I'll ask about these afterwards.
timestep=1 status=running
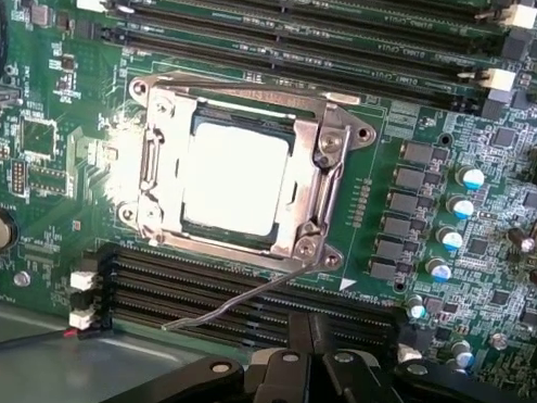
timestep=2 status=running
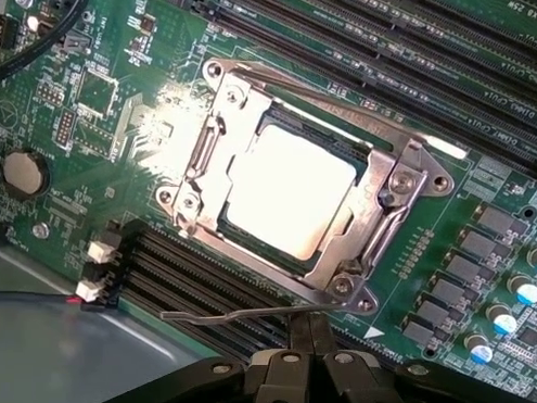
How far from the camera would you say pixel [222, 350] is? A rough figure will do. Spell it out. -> eight inches
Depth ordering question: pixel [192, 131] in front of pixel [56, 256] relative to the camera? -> yes
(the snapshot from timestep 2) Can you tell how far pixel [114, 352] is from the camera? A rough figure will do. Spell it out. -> seven inches
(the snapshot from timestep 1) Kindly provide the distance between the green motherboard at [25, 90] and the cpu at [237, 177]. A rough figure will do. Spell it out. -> four inches
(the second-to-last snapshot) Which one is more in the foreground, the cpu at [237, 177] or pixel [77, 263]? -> the cpu at [237, 177]
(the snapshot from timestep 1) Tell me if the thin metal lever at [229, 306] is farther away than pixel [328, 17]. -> yes
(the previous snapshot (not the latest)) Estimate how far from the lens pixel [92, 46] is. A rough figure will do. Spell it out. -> seven inches
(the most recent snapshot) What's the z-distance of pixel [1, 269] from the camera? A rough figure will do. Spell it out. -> eight inches
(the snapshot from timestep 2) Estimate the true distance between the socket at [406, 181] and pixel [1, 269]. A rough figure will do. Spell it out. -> seven inches
